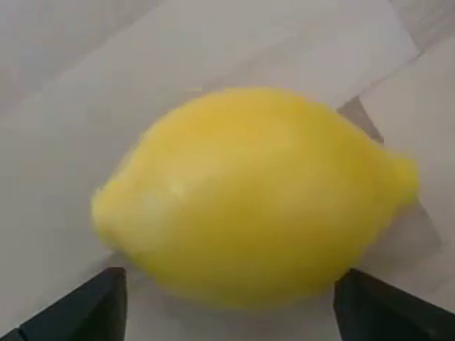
For pointing straight at the yellow lemon seen at (253, 193), is the needed shift up or down in the camera frame?
Answer: up
Please tell me the depth of the yellow lemon seen at (253, 193) as seen from the camera. (in inches) Digits only.
Answer: 3.6
